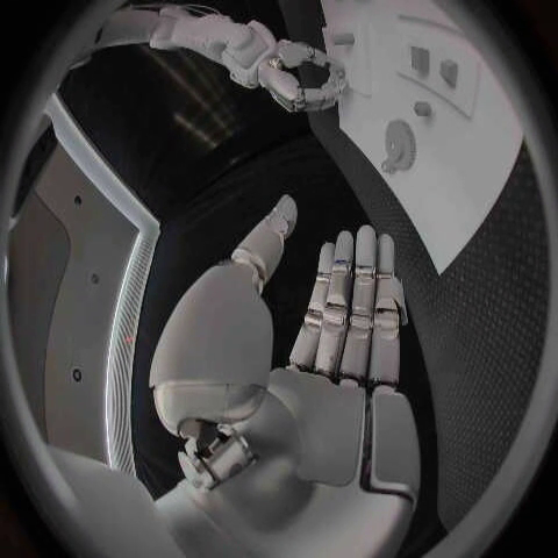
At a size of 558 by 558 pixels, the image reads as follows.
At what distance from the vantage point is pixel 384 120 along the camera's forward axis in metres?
0.152

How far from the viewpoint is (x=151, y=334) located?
0.848 metres

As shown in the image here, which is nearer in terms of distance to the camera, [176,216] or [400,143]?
[400,143]

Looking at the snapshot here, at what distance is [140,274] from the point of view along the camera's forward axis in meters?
0.913

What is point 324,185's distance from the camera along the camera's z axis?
0.872m

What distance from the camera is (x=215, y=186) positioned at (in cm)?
117.5

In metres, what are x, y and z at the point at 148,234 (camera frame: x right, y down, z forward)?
(-1.064, -0.291, 0.991)

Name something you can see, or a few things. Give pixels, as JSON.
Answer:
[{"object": "board", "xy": [487, 173]}]

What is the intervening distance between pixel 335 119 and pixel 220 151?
42.52 inches

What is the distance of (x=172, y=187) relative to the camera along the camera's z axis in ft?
3.612

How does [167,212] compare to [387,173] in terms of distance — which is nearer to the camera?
[387,173]

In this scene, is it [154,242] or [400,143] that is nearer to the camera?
[400,143]

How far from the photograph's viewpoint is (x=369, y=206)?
31.8 cm

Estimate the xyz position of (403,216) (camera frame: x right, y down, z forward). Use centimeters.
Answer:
(20.0, -8.3, 21.0)

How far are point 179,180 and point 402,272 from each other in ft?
5.001

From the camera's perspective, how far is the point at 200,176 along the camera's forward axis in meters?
1.138

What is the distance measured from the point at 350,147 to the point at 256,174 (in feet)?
3.051

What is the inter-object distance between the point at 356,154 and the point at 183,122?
117.1 cm
